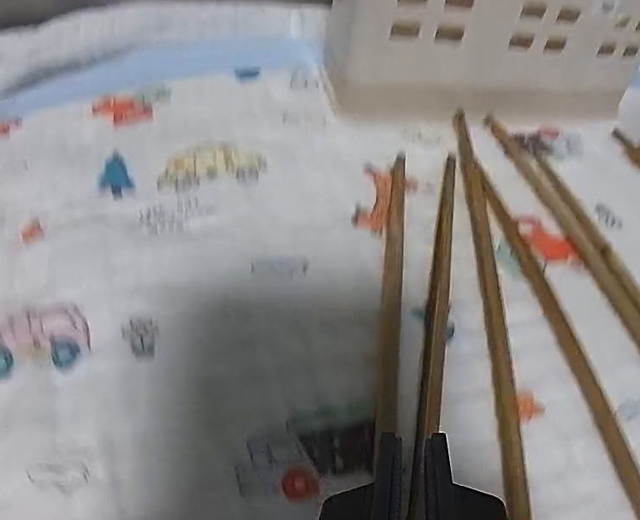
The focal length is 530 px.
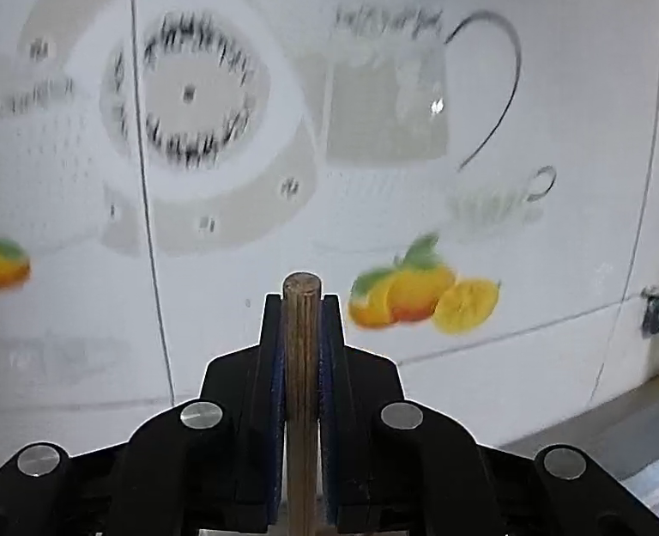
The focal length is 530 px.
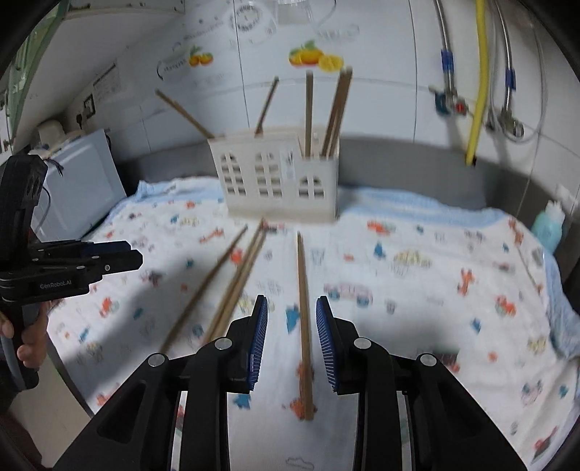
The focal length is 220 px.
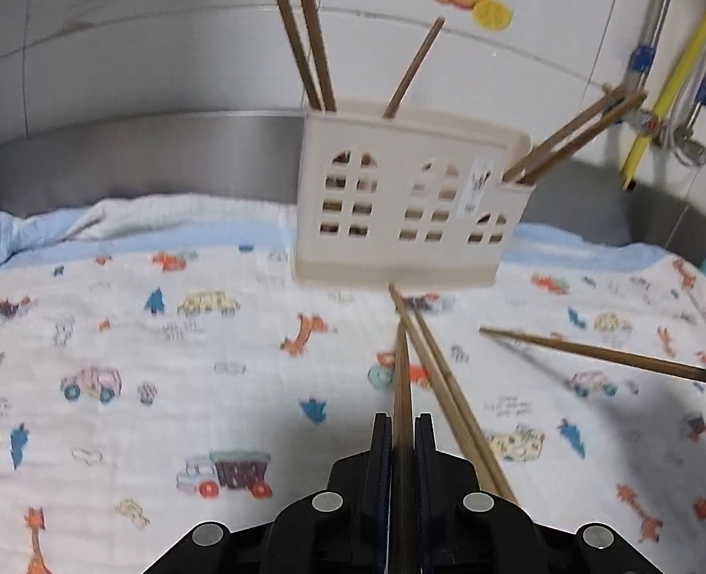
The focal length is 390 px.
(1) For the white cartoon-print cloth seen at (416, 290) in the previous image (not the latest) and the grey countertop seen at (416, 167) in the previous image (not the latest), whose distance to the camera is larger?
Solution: grey countertop
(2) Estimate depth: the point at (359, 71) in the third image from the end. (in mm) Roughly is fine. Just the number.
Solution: 234
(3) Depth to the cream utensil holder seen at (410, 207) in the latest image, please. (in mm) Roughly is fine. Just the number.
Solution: 289
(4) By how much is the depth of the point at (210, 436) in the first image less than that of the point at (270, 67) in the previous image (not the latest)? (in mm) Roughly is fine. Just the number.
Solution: 161
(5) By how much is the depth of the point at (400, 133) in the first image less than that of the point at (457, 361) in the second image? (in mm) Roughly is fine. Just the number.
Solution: 72
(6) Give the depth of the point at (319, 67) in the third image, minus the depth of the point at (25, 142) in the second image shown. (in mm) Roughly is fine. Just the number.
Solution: 104
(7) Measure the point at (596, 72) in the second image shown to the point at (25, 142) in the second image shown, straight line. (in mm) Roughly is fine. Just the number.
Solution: 316
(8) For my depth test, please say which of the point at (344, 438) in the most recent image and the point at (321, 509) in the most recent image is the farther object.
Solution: point at (344, 438) in the most recent image
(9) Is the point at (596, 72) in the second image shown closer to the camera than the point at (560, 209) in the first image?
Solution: No.
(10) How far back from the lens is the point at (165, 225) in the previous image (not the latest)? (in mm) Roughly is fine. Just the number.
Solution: 398
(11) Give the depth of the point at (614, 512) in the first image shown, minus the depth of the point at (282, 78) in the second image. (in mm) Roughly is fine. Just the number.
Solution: -79
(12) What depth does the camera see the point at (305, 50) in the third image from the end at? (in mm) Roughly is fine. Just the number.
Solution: 222
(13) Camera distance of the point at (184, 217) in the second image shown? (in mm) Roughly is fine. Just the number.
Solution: 239
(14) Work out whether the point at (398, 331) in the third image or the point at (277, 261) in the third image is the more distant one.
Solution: point at (277, 261) in the third image
